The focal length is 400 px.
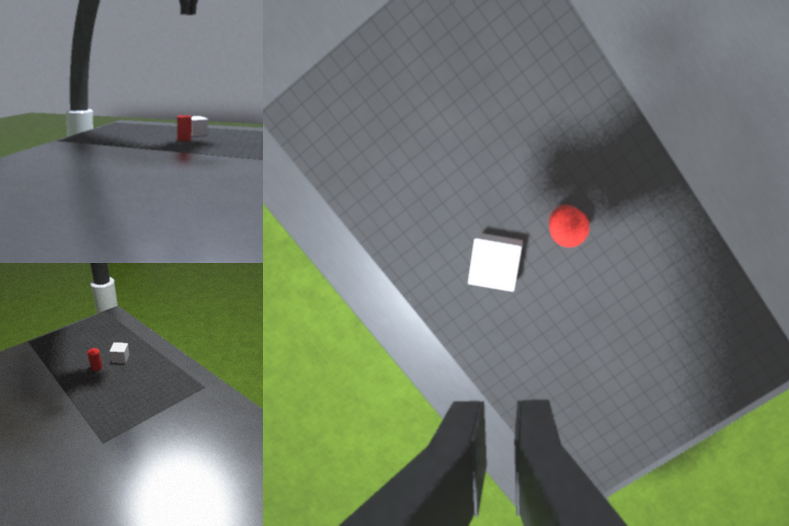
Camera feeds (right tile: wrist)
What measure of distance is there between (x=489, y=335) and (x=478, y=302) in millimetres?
34

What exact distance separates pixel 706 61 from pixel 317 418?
1.267 metres

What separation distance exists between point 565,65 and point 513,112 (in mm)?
59

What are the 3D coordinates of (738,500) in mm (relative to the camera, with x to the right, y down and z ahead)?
(621, 698, 1168)

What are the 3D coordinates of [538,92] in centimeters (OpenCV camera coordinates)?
(1.1, -14.8, 35.0)

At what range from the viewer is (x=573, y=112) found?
1.157ft

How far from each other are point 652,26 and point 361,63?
0.824 feet

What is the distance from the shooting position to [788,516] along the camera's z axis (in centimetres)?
117.1

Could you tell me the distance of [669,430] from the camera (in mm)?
409

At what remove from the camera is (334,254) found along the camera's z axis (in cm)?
38.5

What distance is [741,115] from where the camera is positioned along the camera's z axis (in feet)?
1.144

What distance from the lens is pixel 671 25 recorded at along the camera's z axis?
1.105 feet

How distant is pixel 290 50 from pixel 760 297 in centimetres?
47.8

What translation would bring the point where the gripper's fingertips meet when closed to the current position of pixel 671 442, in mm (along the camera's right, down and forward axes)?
(156, 136, 296)

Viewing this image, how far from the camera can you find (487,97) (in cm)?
35.3

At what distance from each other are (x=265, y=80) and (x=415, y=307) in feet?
0.781

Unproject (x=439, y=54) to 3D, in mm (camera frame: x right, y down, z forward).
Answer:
(-74, -179, 347)

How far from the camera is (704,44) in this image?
339 millimetres

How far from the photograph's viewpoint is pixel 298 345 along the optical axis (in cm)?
111.7
